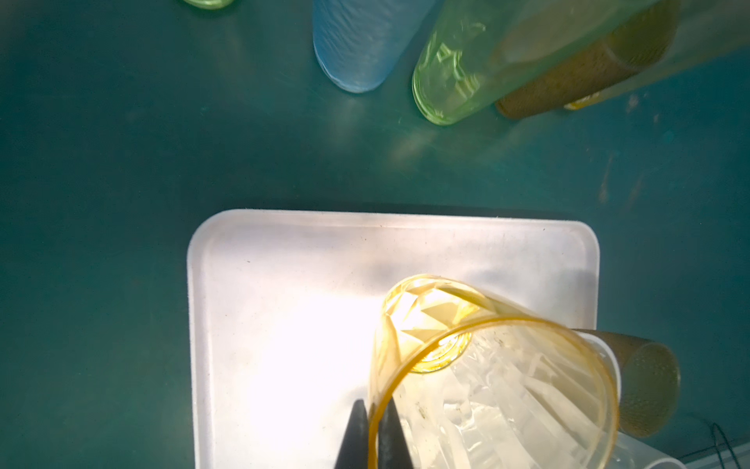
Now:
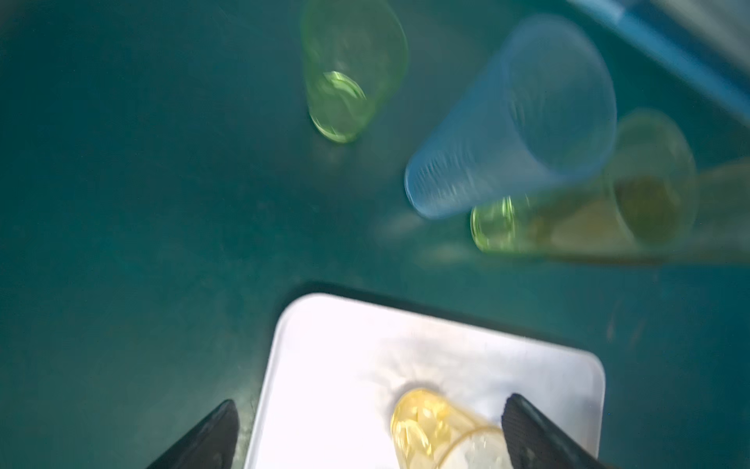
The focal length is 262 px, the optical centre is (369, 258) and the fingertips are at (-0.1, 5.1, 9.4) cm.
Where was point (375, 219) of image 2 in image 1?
[287, 108]
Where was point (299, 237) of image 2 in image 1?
[190, 149]
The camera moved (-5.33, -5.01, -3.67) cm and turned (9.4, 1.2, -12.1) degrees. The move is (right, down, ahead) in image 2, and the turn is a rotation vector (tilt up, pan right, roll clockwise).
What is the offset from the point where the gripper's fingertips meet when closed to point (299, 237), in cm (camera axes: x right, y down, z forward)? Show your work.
Match in image 1: (190, 149)
Lens distortion: small
Corrected for the turn = (190, 149) rotated by (-9.4, -1.2, 12.1) degrees = (215, 162)
Parallax in x = 215 − 299 = -84 px
Pixels from centre = 215 − 369 = -154 px
Depth = (focal length × move right − pixels from centre × move ahead) / parallax = (262 × (-5.33) − (-154) × (-3.67)) / (-84) = (-1396.46 − 565.18) / (-84) = -1961.64 / (-84) = 23.4 cm
Right of the camera ≈ -6.2 cm
Down from the camera ≈ -1.7 cm
Offset = (right, down, depth) − fingertips = (-6.2, -1.7, 23.4) − (-0.1, 5.1, 9.4) = (-6.1, -6.8, 14.0) cm
Would the fingertips close on that exact spot? no
